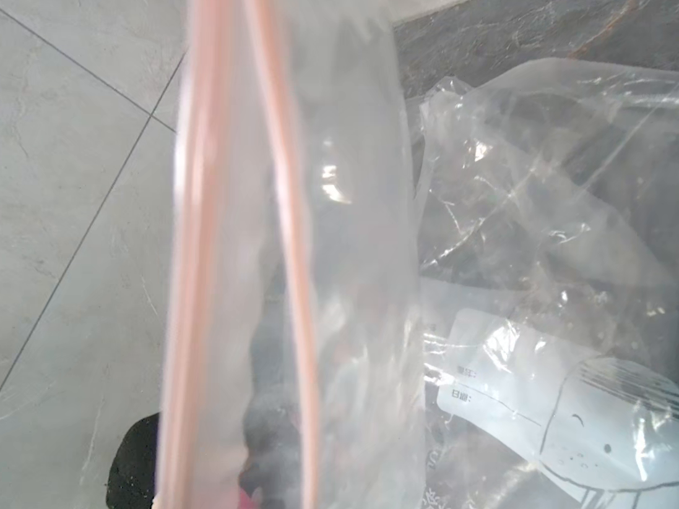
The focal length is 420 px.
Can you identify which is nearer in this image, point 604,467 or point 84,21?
point 604,467

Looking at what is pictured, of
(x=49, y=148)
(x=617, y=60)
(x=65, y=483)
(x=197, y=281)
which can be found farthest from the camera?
(x=65, y=483)

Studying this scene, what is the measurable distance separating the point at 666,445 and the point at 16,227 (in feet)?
1.896

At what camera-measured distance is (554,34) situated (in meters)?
0.362

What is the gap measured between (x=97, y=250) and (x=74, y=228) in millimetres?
29

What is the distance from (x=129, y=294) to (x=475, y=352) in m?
0.438

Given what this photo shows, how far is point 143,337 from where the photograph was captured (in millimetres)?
557

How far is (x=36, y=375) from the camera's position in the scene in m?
0.505

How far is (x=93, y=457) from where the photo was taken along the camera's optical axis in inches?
21.26

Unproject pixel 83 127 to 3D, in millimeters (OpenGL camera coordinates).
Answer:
(-258, 120, -507)

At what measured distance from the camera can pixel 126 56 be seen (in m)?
0.520

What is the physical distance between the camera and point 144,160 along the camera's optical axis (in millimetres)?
538

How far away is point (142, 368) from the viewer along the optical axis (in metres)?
0.559

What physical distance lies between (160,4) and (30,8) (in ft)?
0.378

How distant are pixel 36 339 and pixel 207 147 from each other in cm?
53.7

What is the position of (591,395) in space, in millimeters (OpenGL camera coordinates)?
(134, -70, -196)

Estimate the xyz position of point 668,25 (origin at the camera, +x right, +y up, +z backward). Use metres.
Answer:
(0.240, 0.157, -0.281)

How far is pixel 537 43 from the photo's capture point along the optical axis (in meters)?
0.374

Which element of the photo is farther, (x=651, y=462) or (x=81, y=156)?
(x=81, y=156)

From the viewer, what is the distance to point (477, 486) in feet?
0.793

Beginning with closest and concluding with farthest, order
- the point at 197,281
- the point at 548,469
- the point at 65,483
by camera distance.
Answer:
the point at 197,281 < the point at 548,469 < the point at 65,483

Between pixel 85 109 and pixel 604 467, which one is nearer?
pixel 604 467

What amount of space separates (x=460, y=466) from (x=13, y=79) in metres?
0.521
